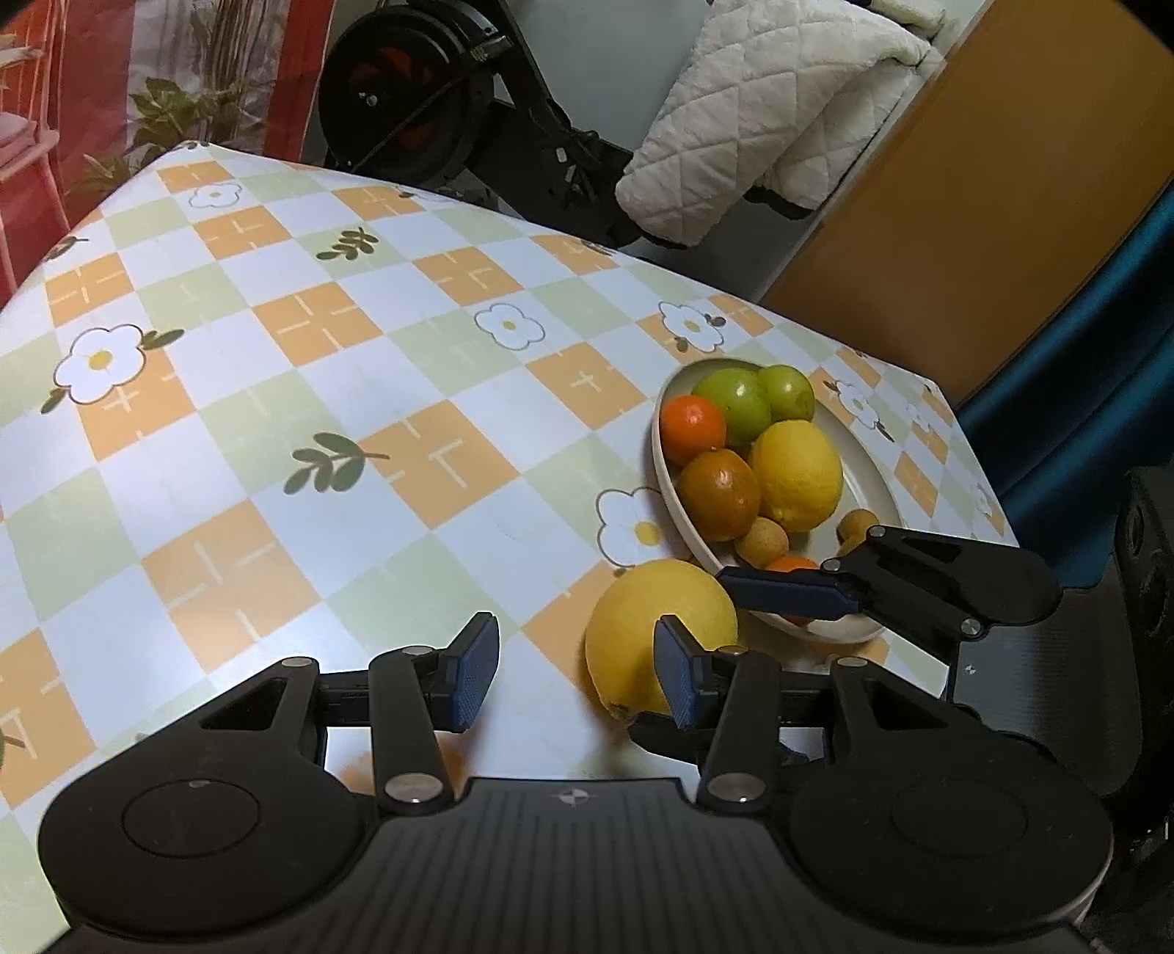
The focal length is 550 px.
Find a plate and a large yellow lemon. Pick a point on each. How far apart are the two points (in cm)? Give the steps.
Plate: at (866, 488), depth: about 34.9 cm
Large yellow lemon: at (662, 588), depth: about 19.4 cm
Difference across the image: about 17.8 cm
Depth difference = 34.9 - 19.4 = 15.5 cm
Straight-line distance = sqrt(difference across the image^2 + depth difference^2) = sqrt(17.8^2 + 15.5^2) = 23.6 cm
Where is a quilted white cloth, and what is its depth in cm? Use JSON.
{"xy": [768, 64], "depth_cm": 53.5}
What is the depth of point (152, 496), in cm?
17.8
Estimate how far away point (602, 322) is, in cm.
35.6
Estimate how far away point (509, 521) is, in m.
0.244
